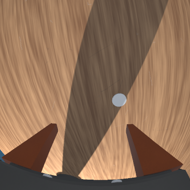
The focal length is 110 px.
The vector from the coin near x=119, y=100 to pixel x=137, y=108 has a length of 3.8 centimeters.
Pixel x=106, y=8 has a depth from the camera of 12.1 centimeters.
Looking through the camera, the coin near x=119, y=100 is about 17.5 centimeters away.
